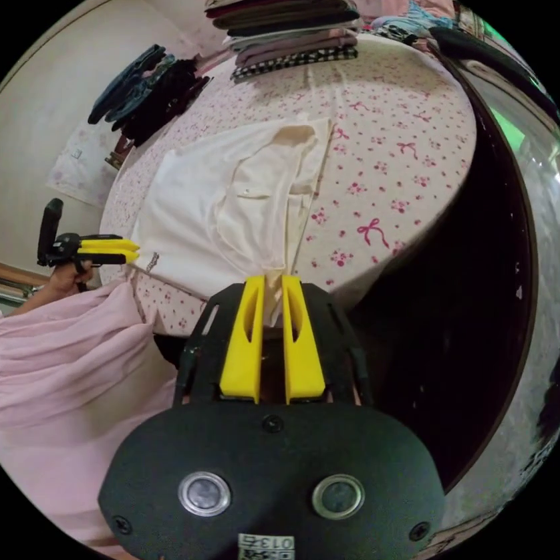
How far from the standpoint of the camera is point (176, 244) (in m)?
0.286

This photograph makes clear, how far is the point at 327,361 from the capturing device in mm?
69

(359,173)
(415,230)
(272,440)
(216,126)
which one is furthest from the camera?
(216,126)

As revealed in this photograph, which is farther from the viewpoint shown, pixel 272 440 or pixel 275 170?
pixel 275 170

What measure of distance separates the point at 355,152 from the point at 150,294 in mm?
431

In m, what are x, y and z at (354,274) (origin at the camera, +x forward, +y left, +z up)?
(0.189, -0.078, 0.006)

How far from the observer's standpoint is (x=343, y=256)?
0.645ft

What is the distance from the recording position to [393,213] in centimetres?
18.3

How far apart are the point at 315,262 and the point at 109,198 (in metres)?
1.072

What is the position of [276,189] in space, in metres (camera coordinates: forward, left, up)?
(0.227, 0.004, 0.117)

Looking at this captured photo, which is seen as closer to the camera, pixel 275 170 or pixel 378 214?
pixel 378 214

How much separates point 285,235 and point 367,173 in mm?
134

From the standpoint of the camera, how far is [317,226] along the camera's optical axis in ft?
0.704

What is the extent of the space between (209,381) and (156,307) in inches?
12.49

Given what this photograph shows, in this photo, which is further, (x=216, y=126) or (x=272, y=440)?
(x=216, y=126)

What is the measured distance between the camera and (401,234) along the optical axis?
0.177 metres

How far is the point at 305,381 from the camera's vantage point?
6.2 centimetres

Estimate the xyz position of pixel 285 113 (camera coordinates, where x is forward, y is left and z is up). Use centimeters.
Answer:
(28.2, -1.6, 32.5)

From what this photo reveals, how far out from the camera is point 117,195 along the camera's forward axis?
58.4 cm

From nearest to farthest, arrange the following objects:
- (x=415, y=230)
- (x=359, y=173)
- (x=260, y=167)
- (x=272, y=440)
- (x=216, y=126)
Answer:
1. (x=272, y=440)
2. (x=415, y=230)
3. (x=359, y=173)
4. (x=260, y=167)
5. (x=216, y=126)

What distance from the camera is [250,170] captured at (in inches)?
9.91

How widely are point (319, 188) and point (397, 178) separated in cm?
10.2

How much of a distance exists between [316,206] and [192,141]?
0.438 meters
